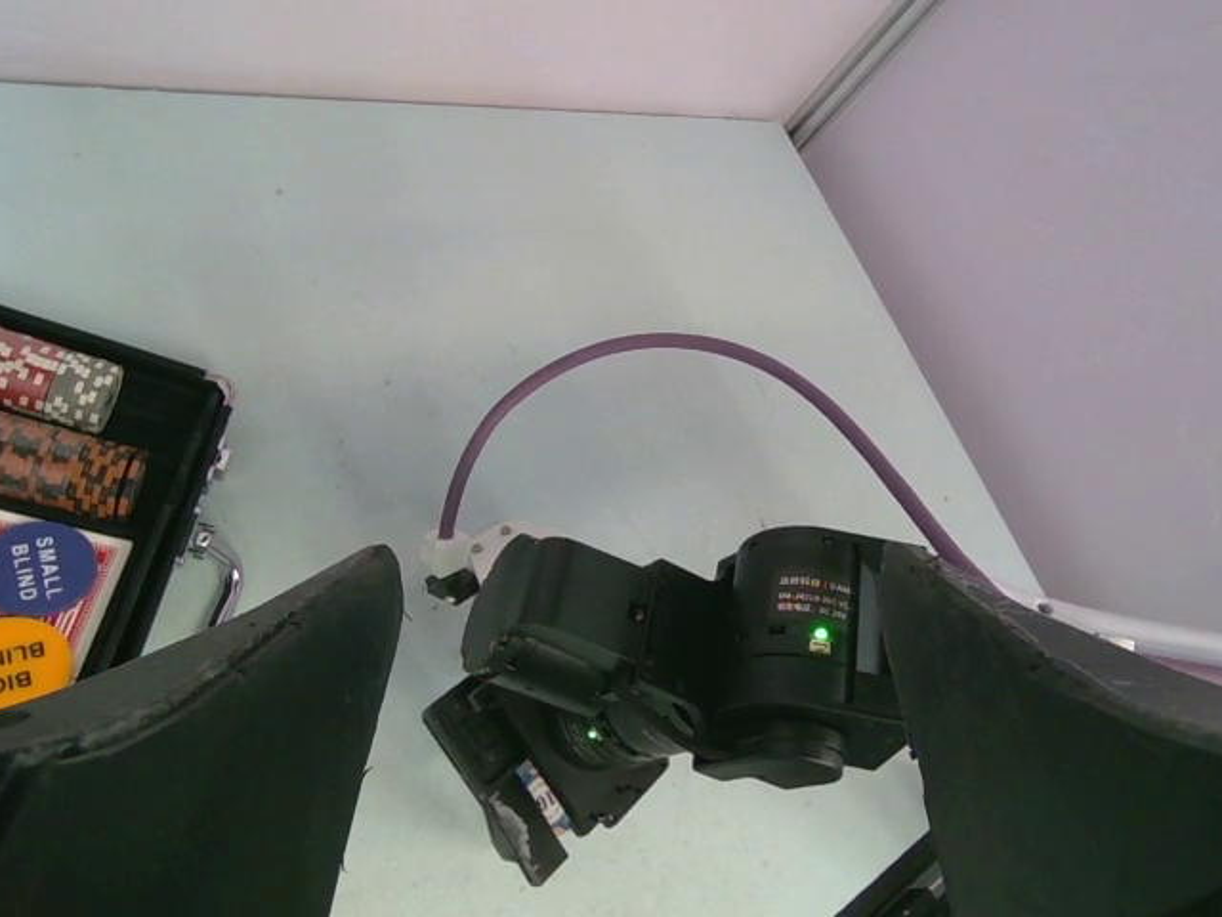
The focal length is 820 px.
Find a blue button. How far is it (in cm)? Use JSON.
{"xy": [37, 558], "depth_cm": 39.2}
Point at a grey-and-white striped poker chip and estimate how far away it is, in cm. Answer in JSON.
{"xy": [83, 396], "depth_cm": 41.8}
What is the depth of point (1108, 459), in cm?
80.8
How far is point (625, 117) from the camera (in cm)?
81.6
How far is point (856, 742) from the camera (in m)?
0.273
